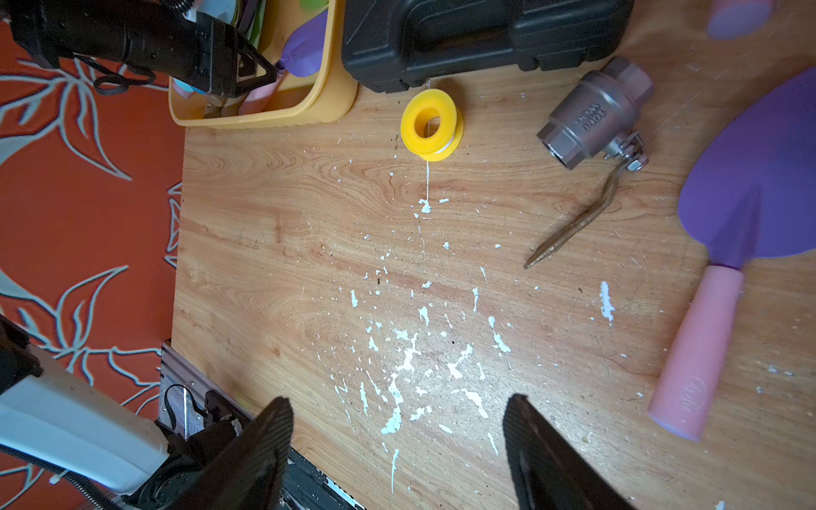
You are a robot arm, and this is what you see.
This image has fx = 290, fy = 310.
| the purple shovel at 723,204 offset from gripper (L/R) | right 21.3 centimeters |
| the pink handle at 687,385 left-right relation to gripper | right |
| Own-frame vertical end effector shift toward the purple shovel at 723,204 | up |
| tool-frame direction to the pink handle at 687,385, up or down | down |
